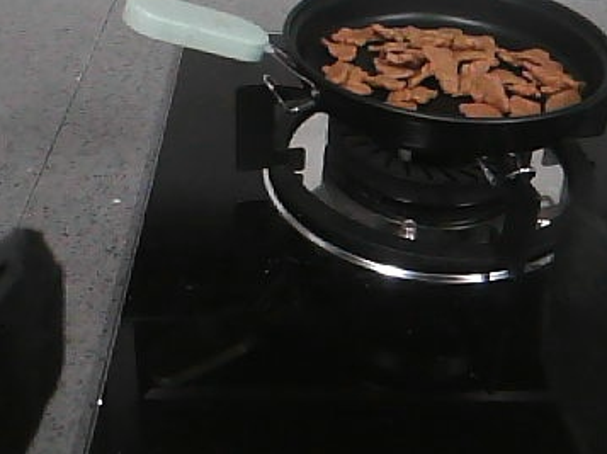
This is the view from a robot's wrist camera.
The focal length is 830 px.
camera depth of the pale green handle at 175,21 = 35.3 centimetres
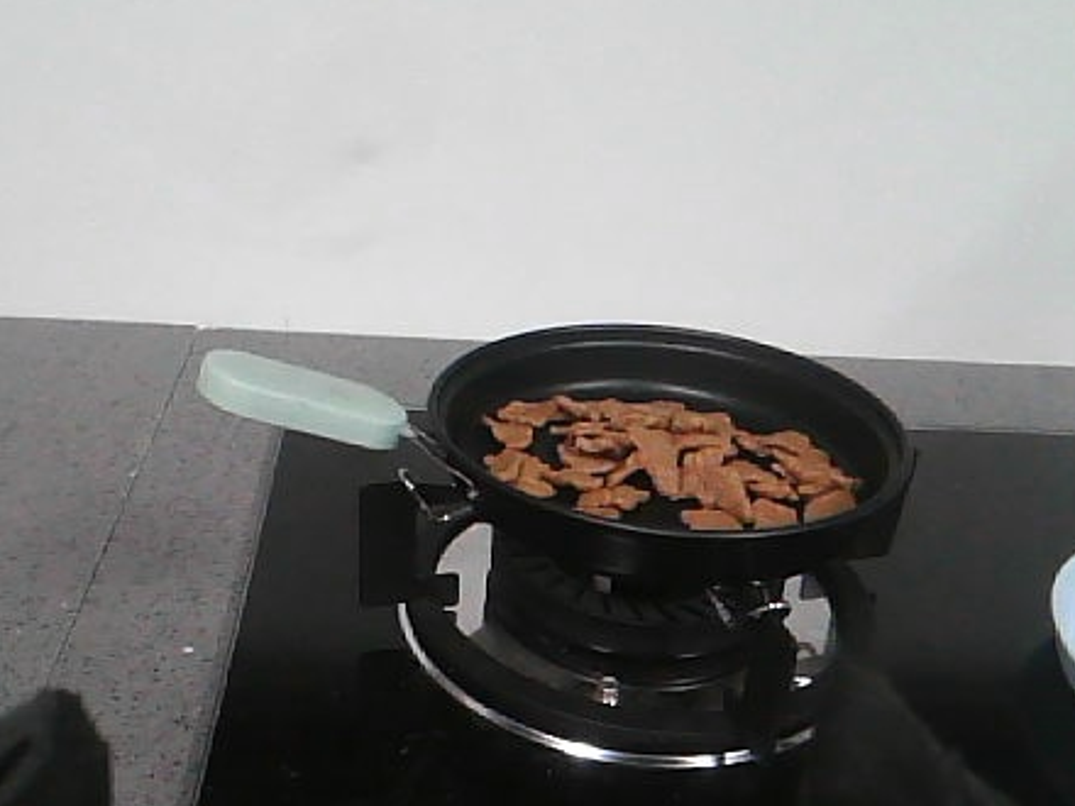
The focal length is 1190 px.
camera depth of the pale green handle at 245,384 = 34.9 centimetres
